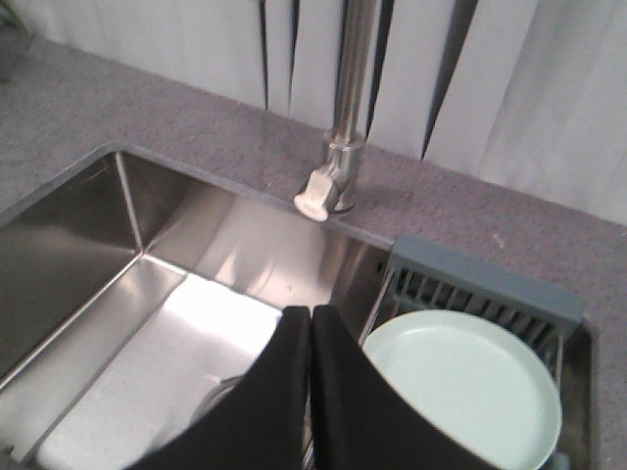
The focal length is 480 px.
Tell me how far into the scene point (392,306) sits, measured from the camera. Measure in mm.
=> 546 mm
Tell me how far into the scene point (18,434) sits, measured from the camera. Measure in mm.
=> 544 mm
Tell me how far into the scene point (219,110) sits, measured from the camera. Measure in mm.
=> 695 mm
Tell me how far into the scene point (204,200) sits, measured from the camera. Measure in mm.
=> 613 mm
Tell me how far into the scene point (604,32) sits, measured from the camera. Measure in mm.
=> 481 mm
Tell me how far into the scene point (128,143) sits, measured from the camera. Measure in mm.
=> 620 mm
